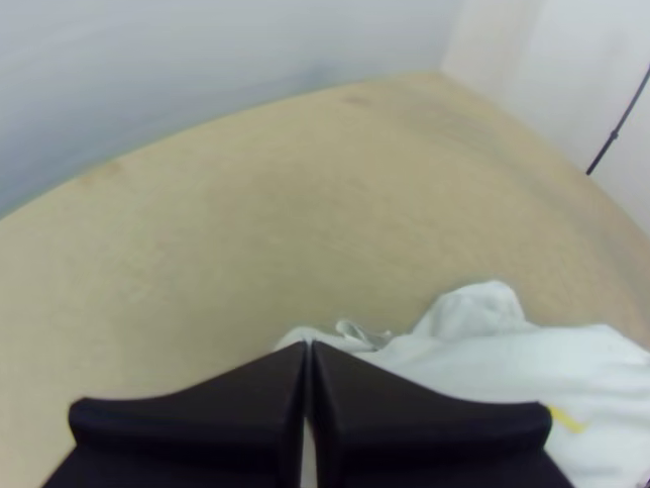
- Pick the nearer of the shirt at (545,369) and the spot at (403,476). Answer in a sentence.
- Looking at the shirt at (545,369) and the spot at (403,476), what sits nearer the lens is the spot at (403,476).
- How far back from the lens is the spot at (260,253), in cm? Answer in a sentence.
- From the viewpoint of this photo, the spot at (260,253) is 23.2 centimeters away.
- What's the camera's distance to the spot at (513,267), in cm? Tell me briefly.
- The depth at the spot at (513,267) is 27.8 centimeters.
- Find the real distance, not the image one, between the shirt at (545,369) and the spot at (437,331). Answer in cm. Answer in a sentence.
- The distance of the shirt at (545,369) from the spot at (437,331) is about 8.9 centimeters.
